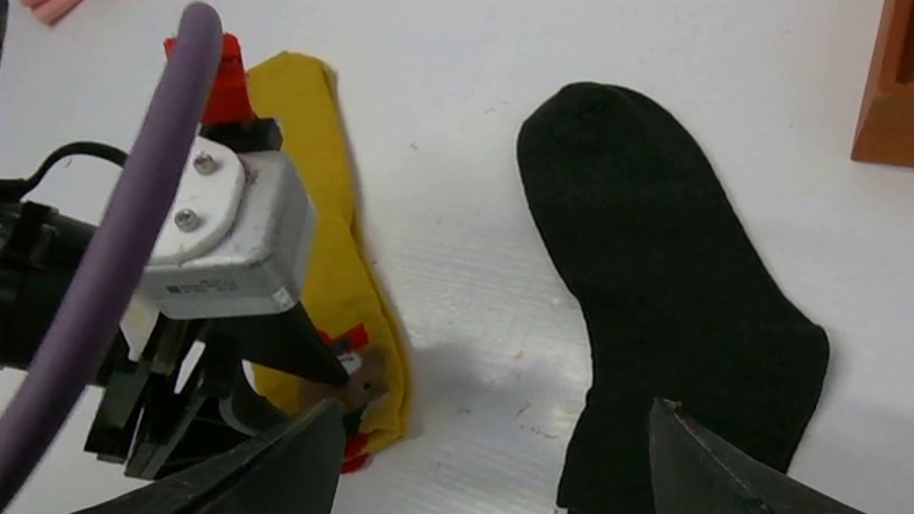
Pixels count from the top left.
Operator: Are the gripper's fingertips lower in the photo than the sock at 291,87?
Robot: yes
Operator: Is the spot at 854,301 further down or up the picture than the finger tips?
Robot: up
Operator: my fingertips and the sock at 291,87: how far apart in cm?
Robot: roughly 35.0 centimeters
